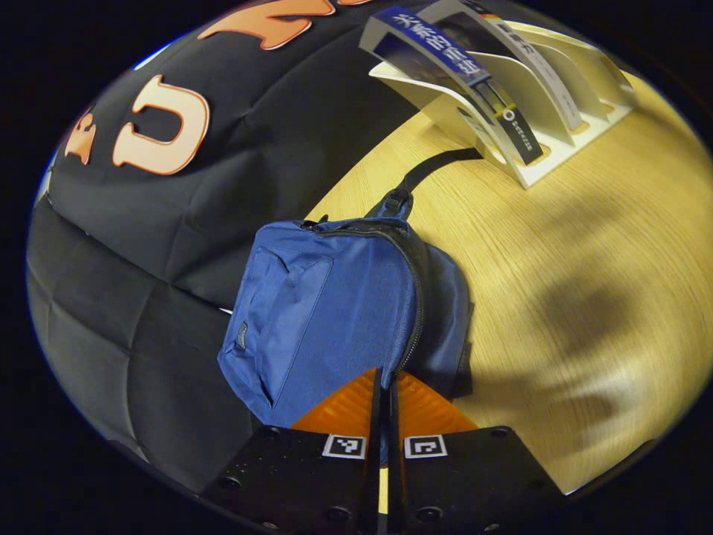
- Give me the depth of the light wood-grain table @ (575, 245). Tell me briefly.
- The camera is 15 cm from the light wood-grain table @ (575, 245).
- Find which of the spot at (391, 175) and the spot at (307, 270) lies farther from the camera. Tell me briefly.
- the spot at (391, 175)
- The spot at (463, 121) further away than the spot at (280, 157)?
- No.
- Taking 40 cm as the threshold, is the spot at (480, 404) beyond it from the camera?
- No.
